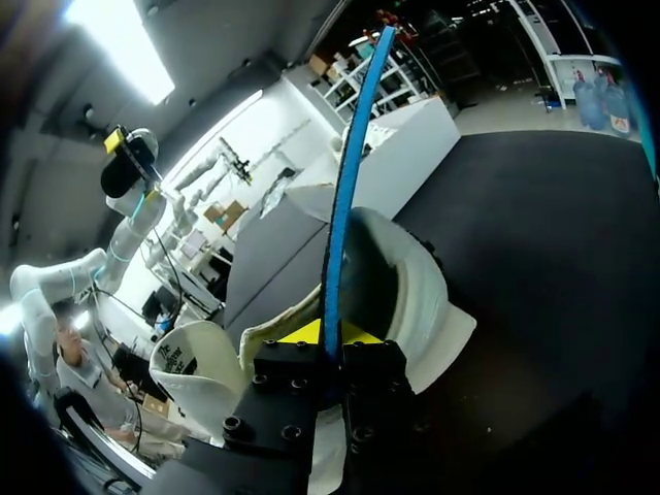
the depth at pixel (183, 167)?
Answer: 365.0 cm
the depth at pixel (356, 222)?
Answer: 12.6 cm
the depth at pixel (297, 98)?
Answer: 419.5 cm
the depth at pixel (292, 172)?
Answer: 315.9 cm
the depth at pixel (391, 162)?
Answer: 29.6 cm
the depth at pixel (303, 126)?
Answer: 403.2 cm
